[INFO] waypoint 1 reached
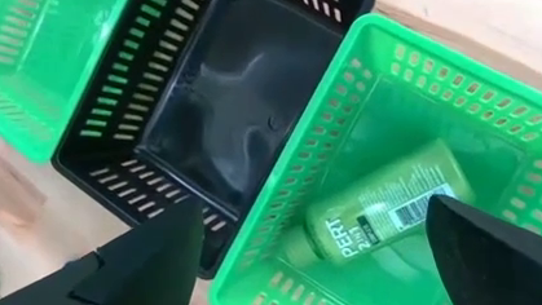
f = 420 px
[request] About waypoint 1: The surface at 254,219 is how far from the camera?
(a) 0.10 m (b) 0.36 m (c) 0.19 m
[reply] c
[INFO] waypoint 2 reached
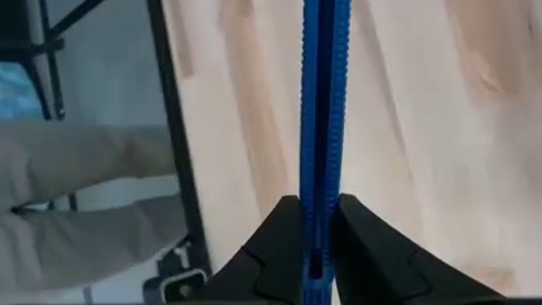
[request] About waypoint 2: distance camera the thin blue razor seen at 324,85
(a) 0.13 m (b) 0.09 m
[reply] b
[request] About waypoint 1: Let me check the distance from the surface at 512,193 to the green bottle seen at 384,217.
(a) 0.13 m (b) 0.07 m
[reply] b
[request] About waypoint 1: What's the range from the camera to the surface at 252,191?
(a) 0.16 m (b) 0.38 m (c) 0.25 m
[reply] c
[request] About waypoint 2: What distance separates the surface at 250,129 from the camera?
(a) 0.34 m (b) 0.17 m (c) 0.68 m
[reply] a
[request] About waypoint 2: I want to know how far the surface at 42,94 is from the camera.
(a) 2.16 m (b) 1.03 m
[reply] a
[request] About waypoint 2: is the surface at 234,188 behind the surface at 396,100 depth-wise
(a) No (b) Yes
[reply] b
